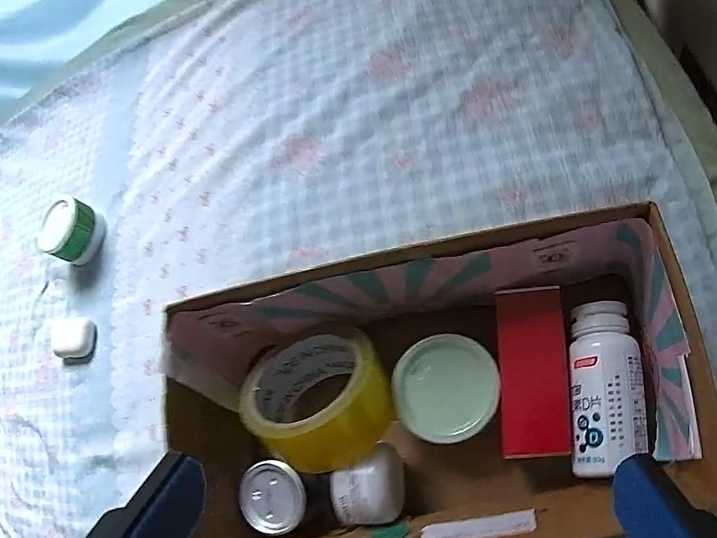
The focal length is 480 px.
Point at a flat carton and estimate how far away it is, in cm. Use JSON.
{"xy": [534, 374], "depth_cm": 28.4}
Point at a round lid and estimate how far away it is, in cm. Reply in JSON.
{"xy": [445, 387], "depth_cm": 29.7}
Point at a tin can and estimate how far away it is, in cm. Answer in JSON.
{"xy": [271, 496], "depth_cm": 30.3}
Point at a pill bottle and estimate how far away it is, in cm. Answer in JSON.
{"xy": [602, 390], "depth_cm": 26.4}
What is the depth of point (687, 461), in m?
0.228
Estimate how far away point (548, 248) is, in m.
0.266
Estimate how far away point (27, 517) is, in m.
0.401
